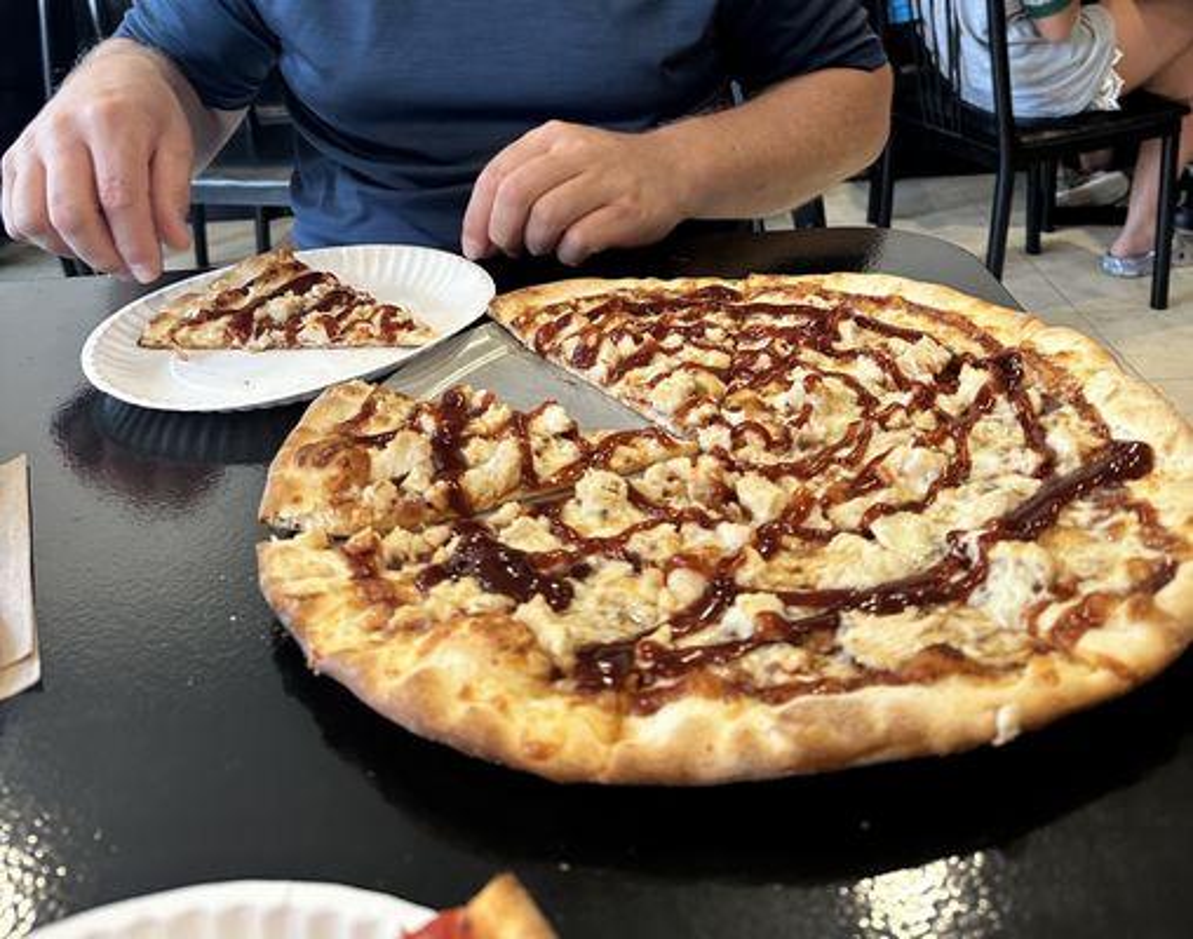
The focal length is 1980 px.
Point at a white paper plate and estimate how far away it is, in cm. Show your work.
Pixel: (285, 372)
Opposite edges: (97, 386), (491, 282)
Span in the image = sqrt((491 - 97)**2 + (386 - 282)**2) = 407 px
Actual span ~ 22.6 cm
Distance from the camera = focal length * actual span / span in the image = 1980 * 22.6 / 407 = 109.9 cm
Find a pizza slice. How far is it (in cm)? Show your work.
Pixel: (435, 456)
Opposite edges: (271, 470), (684, 442)
Span in the image = sqrt((684 - 271)**2 + (470 - 442)**2) = 414 px
Actual span ~ 20.7 cm
Distance from the camera = focal length * actual span / span in the image = 1980 * 20.7 / 414 = 99.0 cm
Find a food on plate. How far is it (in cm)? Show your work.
Pixel: (280, 313)
Opposite edges: (158, 313), (433, 332)
Span in the image = sqrt((433 - 158)**2 + (332 - 313)**2) = 276 px
Actual span ~ 15.8 cm
Distance from the camera = focal length * actual span / span in the image = 1980 * 15.8 / 276 = 113.3 cm
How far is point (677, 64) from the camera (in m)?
1.319
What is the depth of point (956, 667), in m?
0.808
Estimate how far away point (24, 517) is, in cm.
95.0
